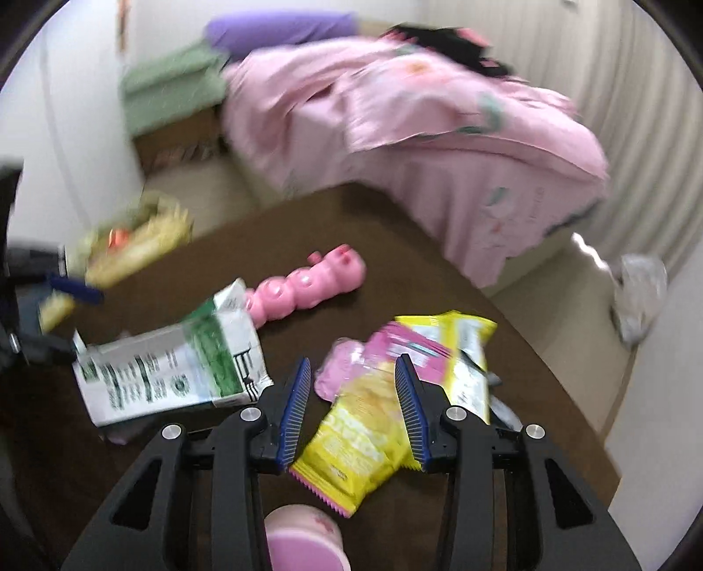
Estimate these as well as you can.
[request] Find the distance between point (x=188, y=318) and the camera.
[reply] approximately 148 mm
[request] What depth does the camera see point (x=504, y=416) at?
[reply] approximately 170 mm
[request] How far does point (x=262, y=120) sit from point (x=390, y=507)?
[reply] approximately 689 mm
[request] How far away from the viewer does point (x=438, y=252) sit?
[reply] approximately 282 mm
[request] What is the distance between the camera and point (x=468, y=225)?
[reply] approximately 348 mm
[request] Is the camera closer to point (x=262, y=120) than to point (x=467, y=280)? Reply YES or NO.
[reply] NO
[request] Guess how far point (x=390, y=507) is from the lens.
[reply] approximately 141 mm
